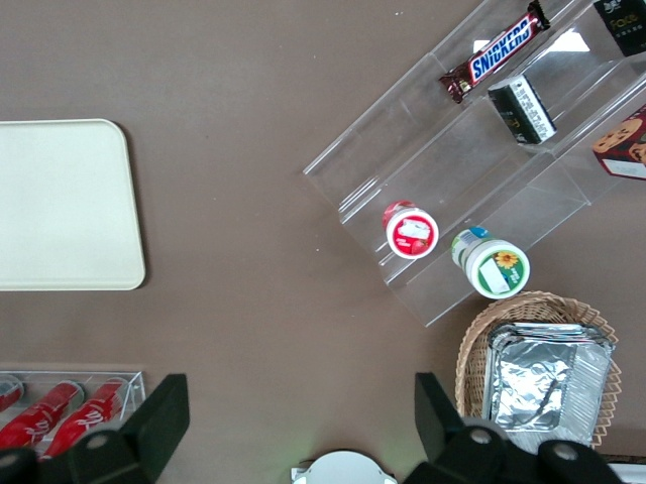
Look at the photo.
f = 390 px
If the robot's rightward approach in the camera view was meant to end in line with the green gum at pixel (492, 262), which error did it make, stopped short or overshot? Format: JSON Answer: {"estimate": "stopped short"}
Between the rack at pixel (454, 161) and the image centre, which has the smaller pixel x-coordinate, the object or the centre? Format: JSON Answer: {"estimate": "the centre"}
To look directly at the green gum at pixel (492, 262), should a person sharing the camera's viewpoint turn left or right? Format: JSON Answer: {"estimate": "right"}
